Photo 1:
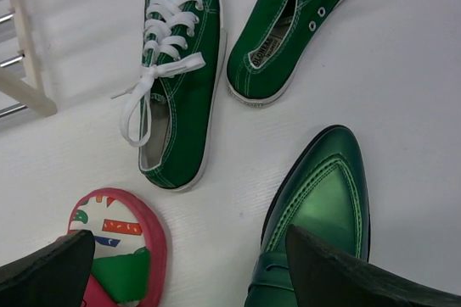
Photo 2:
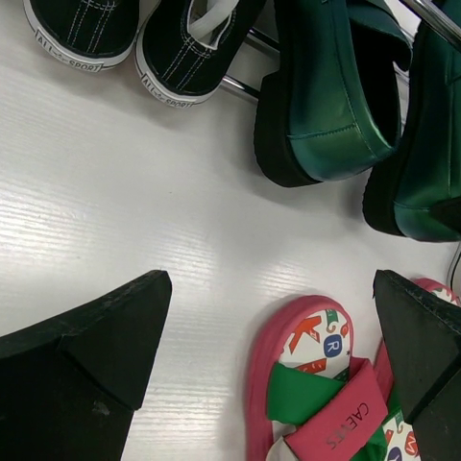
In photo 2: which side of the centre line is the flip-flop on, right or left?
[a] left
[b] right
[b]

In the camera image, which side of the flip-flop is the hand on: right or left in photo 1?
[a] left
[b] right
[b]

